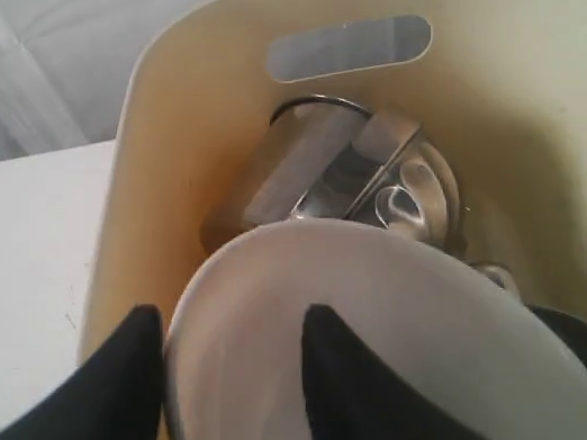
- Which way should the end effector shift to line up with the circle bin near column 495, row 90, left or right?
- Right.
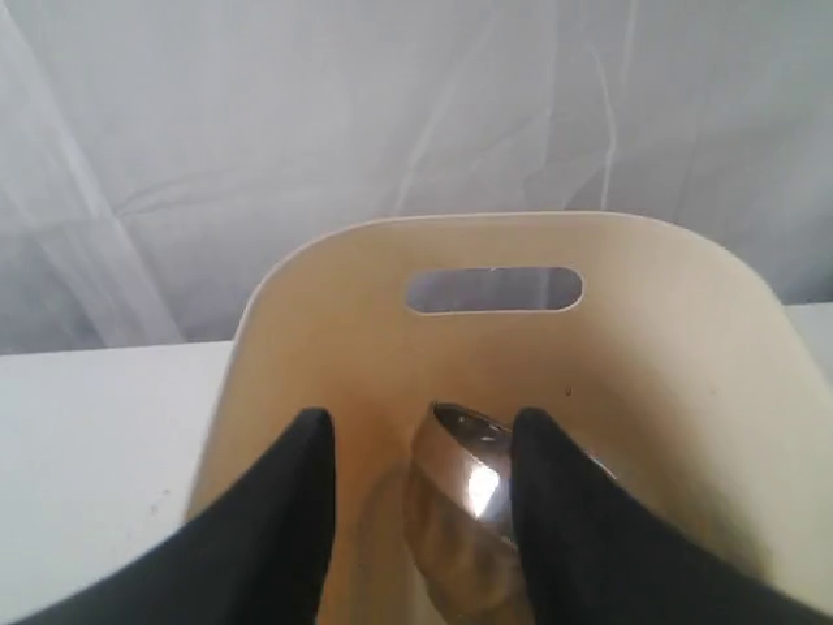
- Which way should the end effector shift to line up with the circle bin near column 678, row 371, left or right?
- Right.
